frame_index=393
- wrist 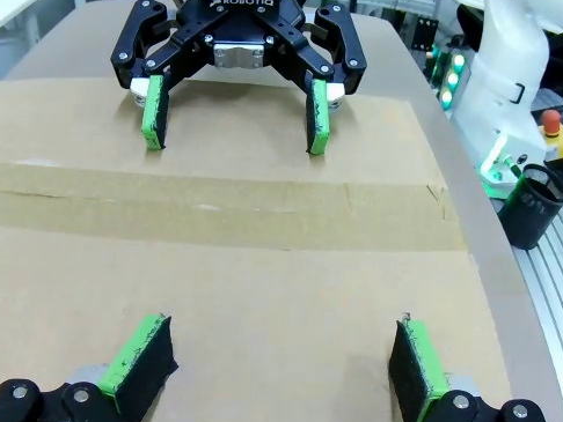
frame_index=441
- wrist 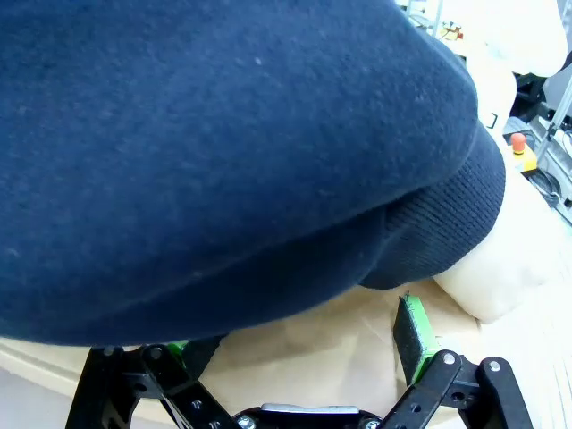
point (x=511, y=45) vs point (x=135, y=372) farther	Point (x=511, y=45).
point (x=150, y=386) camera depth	9.2 cm.
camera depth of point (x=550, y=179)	60.3 cm.
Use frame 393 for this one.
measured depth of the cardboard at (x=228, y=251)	17.8 cm.
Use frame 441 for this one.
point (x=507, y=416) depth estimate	6.3 cm.
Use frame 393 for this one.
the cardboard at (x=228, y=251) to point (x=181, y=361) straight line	5.5 cm.
